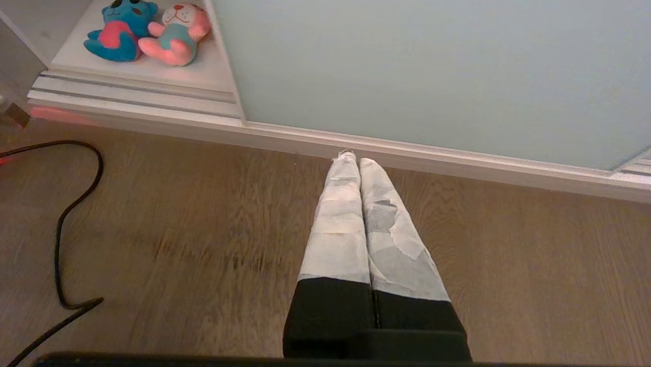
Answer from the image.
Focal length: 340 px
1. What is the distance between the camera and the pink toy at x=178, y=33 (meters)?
About 0.79 meters from the camera.
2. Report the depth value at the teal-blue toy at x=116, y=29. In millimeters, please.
Its depth is about 779 millimeters.
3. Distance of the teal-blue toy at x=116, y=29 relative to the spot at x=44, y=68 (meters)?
I'd say 0.22 meters.
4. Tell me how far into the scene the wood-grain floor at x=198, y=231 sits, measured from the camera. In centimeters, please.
The wood-grain floor at x=198, y=231 sits about 74 centimeters away.
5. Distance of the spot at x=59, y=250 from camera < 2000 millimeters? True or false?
true
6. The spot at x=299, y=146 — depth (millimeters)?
Around 810 millimeters.
